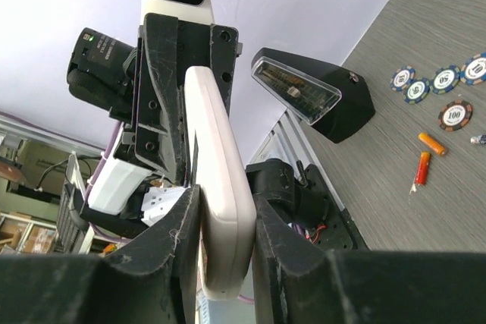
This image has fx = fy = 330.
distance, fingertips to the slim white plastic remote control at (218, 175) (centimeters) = 2.9
